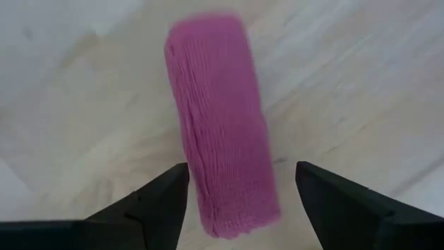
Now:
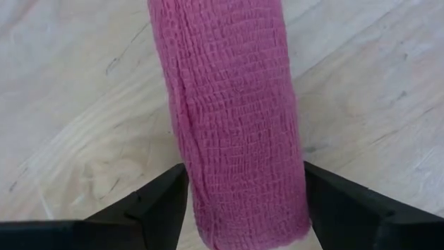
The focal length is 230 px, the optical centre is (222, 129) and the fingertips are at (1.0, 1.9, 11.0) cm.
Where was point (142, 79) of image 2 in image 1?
[156, 110]
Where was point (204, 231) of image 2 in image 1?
[205, 218]
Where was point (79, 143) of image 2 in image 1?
[106, 160]
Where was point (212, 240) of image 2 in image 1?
[212, 225]
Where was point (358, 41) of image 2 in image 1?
[306, 85]
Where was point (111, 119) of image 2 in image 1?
[131, 141]
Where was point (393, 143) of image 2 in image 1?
[340, 153]
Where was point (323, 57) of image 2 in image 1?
[284, 95]
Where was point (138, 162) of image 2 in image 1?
[148, 174]
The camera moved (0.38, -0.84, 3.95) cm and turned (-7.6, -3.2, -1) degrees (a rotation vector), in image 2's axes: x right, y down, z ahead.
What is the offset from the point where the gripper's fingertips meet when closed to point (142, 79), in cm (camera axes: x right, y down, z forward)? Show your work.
In image 1: (156, 110)
Lens distortion: small
Corrected for the turn = (156, 110) rotated by (7.6, 3.2, 1) degrees = (169, 78)
Shift in x = 169 - 142 = 27 px
Pixels from centre = 169 - 222 = -53 px
Depth = (focal length * move right - pixels from centre * move ahead) / shift = (230 * 0.38 - (-53) * 3.95) / 27 = (87.4 - (-209.35)) / 27 = 296.75 / 27 = 11.0 cm
Right of the camera = (x - centre x) * depth / focal length = (142 - 222) * 11.0 / 230 = -3.8 cm
Down from the camera = (y - centre y) * depth / focal length = (79 - 129) * 11.0 / 230 = -2.4 cm
Offset = (right, down, depth) - fingertips = (-3.8, -2.4, 11.0) - (1.0, 1.9, 11.0) = (-4.8, -4.3, 0.0) cm
If I closed now, would that point be between the fingertips? no
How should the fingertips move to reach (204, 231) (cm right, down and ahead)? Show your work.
In image 1: (205, 218)
Lens distortion: small
Corrected for the turn = (205, 218) rotated by (7.6, 3.2, 1) degrees = (217, 184)
Shift in y = 184 - 231 = -47 px
Pixels from centre = 184 - 129 = 55 px
Depth = (focal length * move down - pixels from centre * move ahead) / shift = (230 * (-0.84) - 55 * 3.95) / (-47) = (-193.2 - 217.25) / (-47) = -410.45 / (-47) = 8.7 cm
Right of the camera = (x - centre x) * depth / focal length = (204 - 222) * 8.7 / 230 = -0.7 cm
Down from the camera = (y - centre y) * depth / focal length = (231 - 129) * 8.7 / 230 = 3.9 cm
Offset = (right, down, depth) - fingertips = (-0.7, 3.9, 8.7) - (1.0, 1.9, 11.0) = (-1.7, 2.0, -2.3) cm
If I closed now, would that point be between the fingertips? maybe
